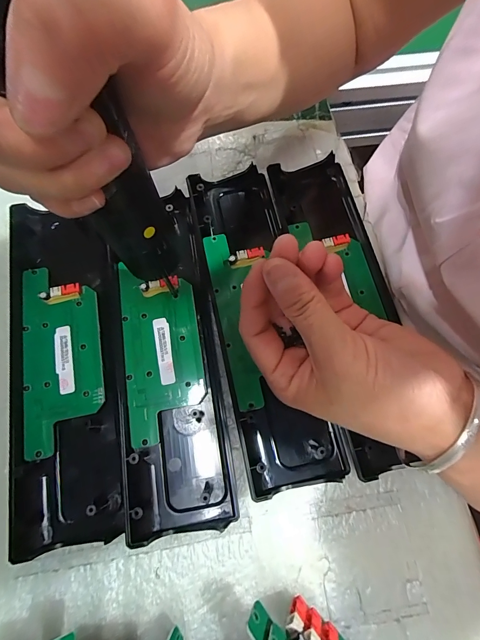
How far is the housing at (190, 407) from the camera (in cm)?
24.0
